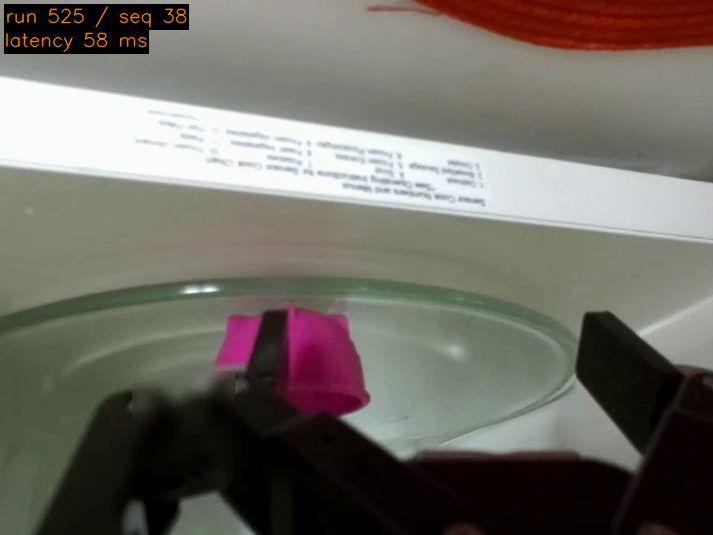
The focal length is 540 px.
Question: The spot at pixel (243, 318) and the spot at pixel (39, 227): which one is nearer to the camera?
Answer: The spot at pixel (39, 227).

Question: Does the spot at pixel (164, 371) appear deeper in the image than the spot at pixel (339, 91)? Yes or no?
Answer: Yes.

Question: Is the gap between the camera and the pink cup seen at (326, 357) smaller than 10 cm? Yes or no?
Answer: No.

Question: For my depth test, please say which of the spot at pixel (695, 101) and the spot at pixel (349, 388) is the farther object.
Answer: The spot at pixel (695, 101).

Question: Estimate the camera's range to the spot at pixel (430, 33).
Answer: 19.3 cm.

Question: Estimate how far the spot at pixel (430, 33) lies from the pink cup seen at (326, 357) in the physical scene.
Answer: 11.9 cm.

